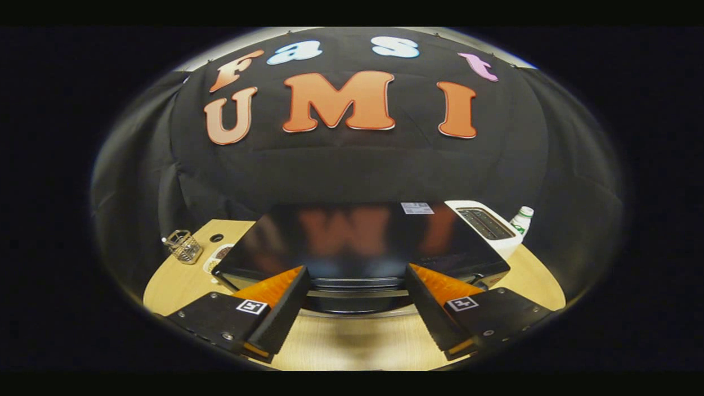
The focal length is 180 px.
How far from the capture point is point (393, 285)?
0.495 feet

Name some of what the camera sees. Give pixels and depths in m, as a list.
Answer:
- black toaster oven [360, 244]: 0.214 m

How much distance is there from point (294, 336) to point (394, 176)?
2.094 ft

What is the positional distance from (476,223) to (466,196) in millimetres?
424

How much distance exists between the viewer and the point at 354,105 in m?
0.56

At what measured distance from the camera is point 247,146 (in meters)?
0.63

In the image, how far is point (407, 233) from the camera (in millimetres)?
233

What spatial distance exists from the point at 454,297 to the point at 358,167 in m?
0.61

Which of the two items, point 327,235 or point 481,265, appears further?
point 327,235

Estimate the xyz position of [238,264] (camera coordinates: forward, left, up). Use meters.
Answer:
(0.168, 0.130, -0.085)

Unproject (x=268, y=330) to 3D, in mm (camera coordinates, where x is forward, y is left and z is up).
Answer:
(58, 41, -72)

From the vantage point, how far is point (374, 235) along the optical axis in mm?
232

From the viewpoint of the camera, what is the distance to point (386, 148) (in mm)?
625

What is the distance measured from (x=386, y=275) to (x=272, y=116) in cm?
68.7

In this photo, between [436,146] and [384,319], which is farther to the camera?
[436,146]

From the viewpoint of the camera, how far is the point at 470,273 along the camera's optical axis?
148 mm

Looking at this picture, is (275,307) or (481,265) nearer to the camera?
(275,307)

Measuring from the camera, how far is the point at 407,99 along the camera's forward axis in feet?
1.76
